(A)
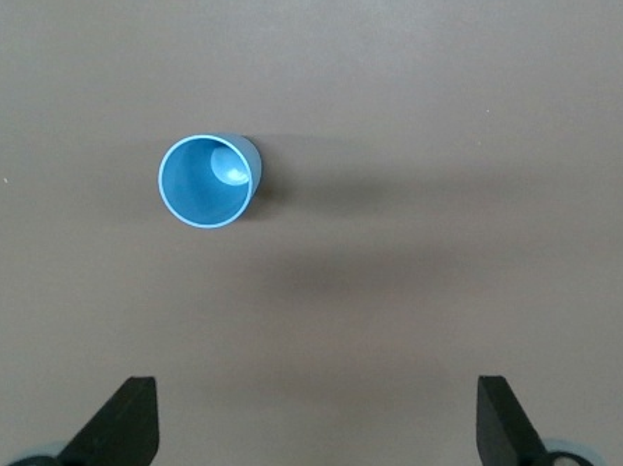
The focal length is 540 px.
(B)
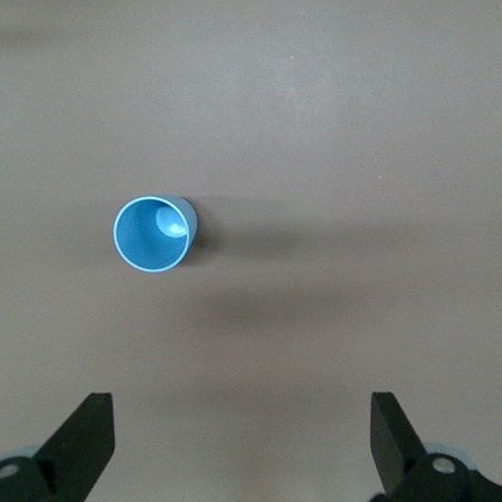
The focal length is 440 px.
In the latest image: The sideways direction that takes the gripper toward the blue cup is left.
